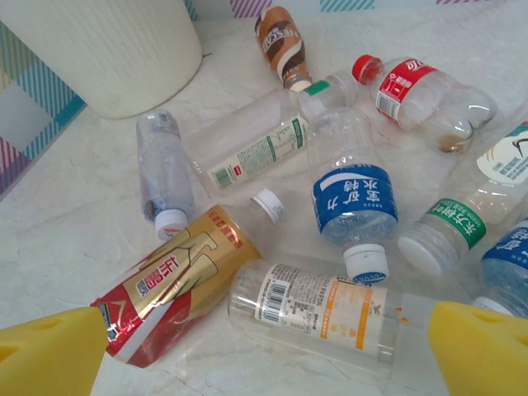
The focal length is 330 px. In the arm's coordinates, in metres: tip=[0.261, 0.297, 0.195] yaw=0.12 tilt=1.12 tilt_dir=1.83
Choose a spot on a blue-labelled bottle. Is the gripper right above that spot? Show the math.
Blue-labelled bottle: at (355, 205)
Where the gripper would land: (333, 392)
Error right in the image ≈ 0.038 m
Error up in the image ≈ 0.115 m
Image right, in the arm's axes = (cos(yaw), sin(yaw)) = (cos(0.12), sin(0.12)) = (0.993, 0.120)
Image up, in the arm's axes = (-sin(yaw), cos(yaw)) = (-0.120, 0.993)
Move = error right · image right + error up · image up = 0.038 · (0.993, 0.120) + 0.115 · (-0.120, 0.993) = (0.024, 0.119) m
Target = tip + move = (0.261, 0.297) + (0.024, 0.119) = (0.285, 0.416) m
Length of the move = √(0.024² + 0.119²) = 0.121 m
Lined up (within 0.02 m)? 0.121 ≥ 0.02, so no
